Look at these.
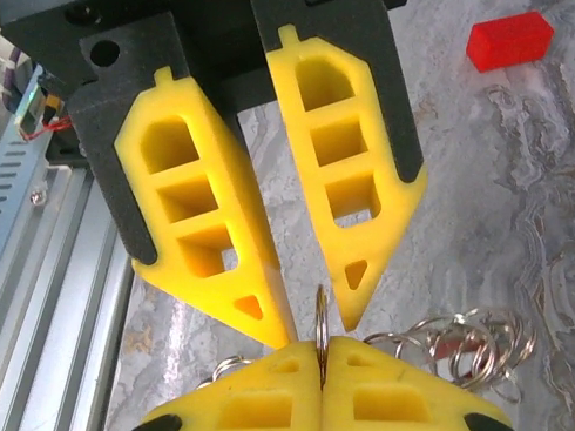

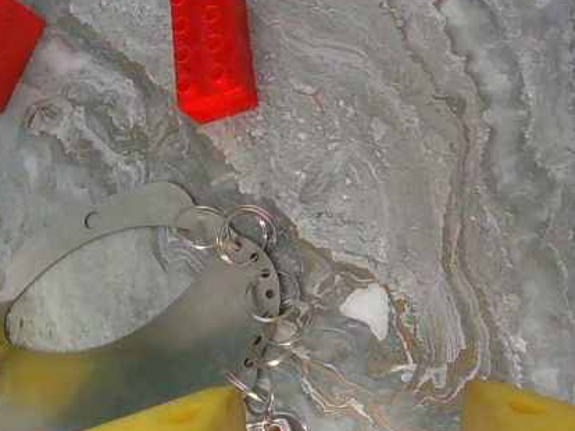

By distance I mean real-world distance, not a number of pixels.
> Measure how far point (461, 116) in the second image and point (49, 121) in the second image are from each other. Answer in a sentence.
I'd say 21.9 centimeters.
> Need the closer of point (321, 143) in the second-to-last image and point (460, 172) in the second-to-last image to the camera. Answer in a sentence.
Pretty sure it's point (321, 143) in the second-to-last image.
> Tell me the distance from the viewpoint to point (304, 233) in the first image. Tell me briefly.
Roughly 31.4 centimeters.
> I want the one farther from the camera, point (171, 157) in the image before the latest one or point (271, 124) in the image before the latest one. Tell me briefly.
point (271, 124) in the image before the latest one
